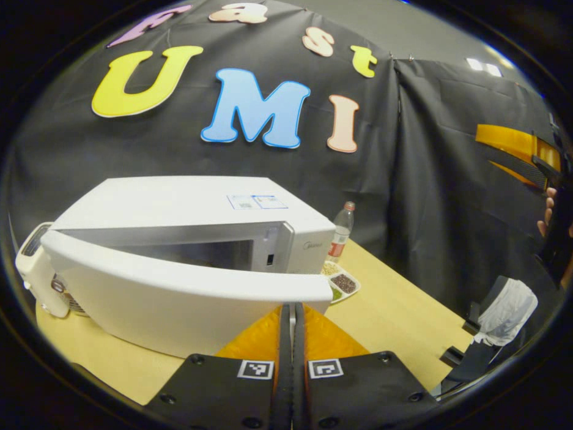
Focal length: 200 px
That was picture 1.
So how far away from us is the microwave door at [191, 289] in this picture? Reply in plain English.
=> The camera is 4.4 in from the microwave door at [191, 289].
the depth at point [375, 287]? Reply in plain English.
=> I'd estimate 20.6 in.
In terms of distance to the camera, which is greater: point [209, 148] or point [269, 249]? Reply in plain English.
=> Point [209, 148] is more distant.
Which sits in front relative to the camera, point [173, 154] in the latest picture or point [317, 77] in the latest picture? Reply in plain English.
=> Looks like point [173, 154] in the latest picture.
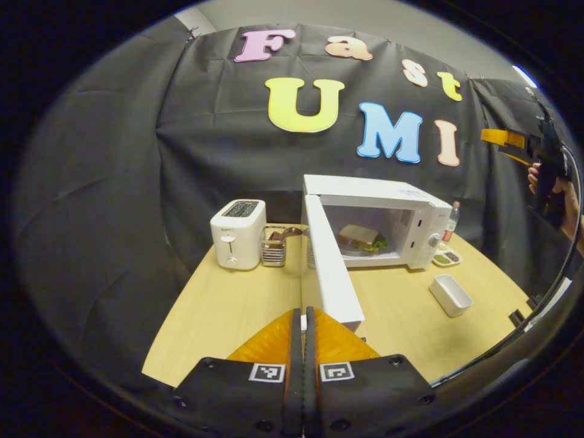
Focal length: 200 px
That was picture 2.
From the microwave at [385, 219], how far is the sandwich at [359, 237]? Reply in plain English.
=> ~6.0 in
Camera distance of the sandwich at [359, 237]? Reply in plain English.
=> Somewhere near 24.5 in.
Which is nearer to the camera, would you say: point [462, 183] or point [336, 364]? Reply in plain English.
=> Pretty sure it's point [336, 364].
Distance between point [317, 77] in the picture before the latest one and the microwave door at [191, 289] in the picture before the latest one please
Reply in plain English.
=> Roughly 33.7 in.
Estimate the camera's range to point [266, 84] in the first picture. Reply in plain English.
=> Maybe 20.8 in.
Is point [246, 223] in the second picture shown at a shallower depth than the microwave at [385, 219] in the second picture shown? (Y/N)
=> Y
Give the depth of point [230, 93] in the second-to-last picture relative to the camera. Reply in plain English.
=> Around 19.4 in.
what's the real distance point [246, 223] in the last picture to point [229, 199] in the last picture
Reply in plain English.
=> Straight line: 14.2 in.
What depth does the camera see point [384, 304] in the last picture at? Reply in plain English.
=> About 16.4 in.
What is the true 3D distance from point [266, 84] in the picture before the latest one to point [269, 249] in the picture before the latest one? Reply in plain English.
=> I get 24.5 in.
